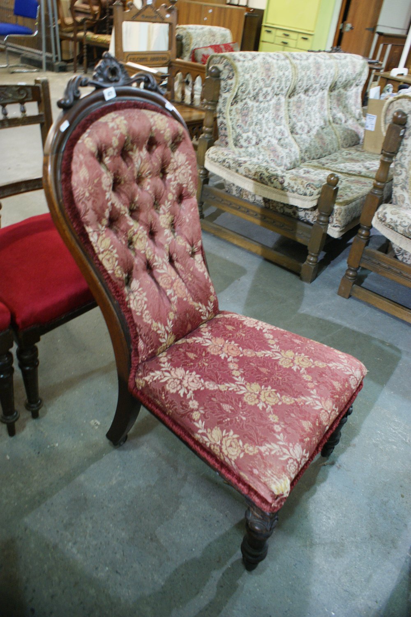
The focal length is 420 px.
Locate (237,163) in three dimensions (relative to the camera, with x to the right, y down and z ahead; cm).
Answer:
(18, -82, 239)

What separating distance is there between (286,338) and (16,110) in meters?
4.52

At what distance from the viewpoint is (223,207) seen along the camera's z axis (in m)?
2.63

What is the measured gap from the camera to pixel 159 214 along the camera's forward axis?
1.16 m

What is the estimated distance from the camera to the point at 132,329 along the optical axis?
3.56 ft

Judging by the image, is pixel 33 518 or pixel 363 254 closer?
pixel 33 518

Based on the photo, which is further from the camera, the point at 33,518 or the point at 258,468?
the point at 33,518

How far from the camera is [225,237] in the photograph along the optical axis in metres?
2.67

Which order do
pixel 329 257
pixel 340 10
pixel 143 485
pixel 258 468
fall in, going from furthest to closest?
pixel 340 10, pixel 329 257, pixel 143 485, pixel 258 468

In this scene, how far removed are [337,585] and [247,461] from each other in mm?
513

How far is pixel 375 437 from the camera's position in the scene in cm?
153

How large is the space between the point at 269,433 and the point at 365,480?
2.07 feet

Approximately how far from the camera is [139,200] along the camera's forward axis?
1091 millimetres

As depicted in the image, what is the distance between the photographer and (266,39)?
19.8 feet

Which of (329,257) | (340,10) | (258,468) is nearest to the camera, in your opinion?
(258,468)

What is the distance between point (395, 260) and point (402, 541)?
4.23 feet

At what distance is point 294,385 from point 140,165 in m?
0.68

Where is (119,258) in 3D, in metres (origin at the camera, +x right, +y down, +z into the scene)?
(-0.21, -0.12, 1.03)

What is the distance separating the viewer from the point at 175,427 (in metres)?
1.05

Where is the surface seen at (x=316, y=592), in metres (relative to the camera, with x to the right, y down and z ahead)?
(0.29, 0.73, 1.09)

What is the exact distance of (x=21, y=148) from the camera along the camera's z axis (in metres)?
3.55

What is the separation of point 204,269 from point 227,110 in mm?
1488

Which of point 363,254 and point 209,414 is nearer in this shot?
point 209,414
